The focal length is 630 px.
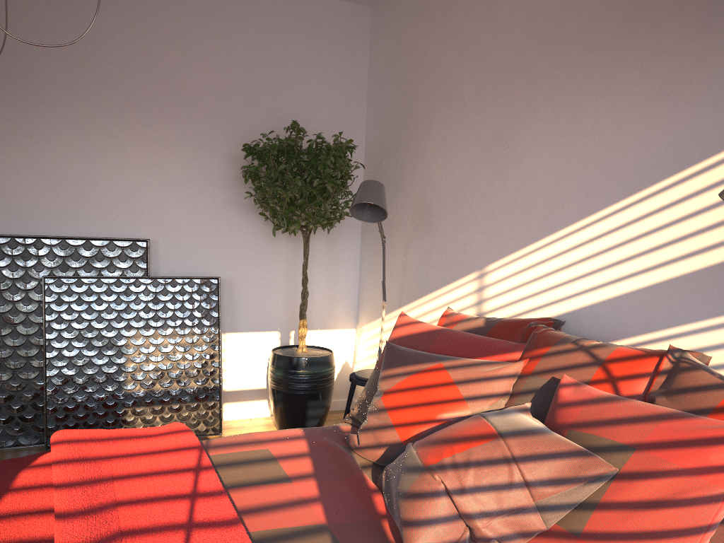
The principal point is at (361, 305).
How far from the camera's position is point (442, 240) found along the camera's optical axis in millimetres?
3613

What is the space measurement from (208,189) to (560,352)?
265 cm

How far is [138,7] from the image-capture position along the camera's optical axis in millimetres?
3779

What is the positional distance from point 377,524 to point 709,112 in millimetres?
1742

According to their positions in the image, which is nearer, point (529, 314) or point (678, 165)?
point (678, 165)

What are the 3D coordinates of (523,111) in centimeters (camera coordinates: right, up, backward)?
(77, 92, -297)

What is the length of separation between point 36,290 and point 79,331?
1.11ft

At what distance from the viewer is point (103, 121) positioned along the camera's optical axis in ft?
12.4

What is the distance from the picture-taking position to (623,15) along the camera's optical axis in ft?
7.99

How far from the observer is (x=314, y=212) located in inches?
153

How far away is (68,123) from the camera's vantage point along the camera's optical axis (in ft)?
12.1

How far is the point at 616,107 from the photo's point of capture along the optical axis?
8.11ft

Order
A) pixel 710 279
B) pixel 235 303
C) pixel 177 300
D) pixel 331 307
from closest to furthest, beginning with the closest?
1. pixel 710 279
2. pixel 177 300
3. pixel 235 303
4. pixel 331 307

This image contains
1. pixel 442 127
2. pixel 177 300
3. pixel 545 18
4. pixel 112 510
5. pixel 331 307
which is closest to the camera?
pixel 112 510

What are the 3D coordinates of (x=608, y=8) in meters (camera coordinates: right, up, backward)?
(0.98, 1.19, -2.50)

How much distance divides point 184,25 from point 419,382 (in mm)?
2858

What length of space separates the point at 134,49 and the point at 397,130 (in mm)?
1688

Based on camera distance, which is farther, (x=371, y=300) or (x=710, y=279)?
(x=371, y=300)

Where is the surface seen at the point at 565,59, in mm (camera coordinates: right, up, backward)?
(884, 1071, -2714)

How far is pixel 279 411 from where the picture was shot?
403 centimetres

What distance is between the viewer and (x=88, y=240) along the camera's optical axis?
376 centimetres

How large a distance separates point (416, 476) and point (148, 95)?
3126 mm

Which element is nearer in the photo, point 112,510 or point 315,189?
point 112,510
